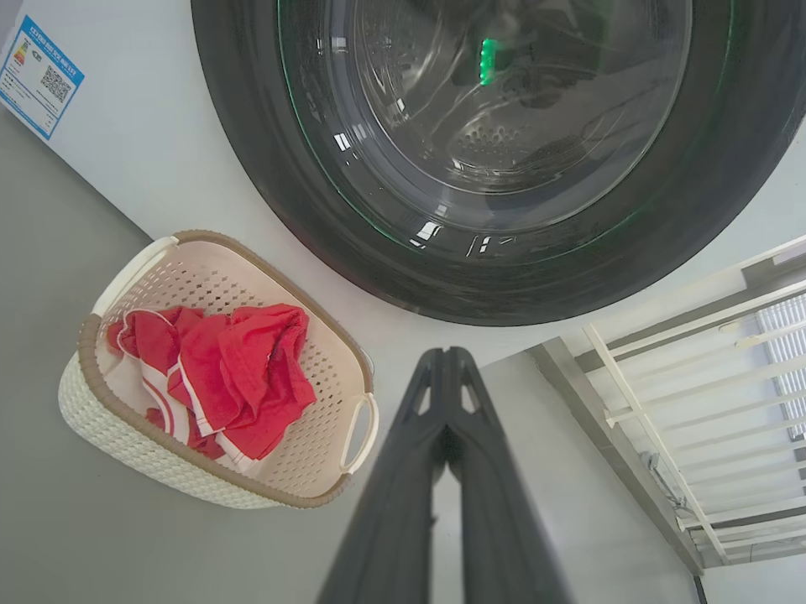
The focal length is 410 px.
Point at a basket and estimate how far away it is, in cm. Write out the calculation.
Pixel: (196, 271)
Edge pixels: (163, 482), (293, 286)
Span in pixels = √((293 − 163)² + (482 − 286)²) = 235 px
Real span ≈ 25.7 cm
Distance = focal length × real span ÷ span in pixels = 410 × 25.7 ÷ 235 = 44.8 cm
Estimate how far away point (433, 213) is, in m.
0.452
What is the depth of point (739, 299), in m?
1.499
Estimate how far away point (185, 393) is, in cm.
41.2
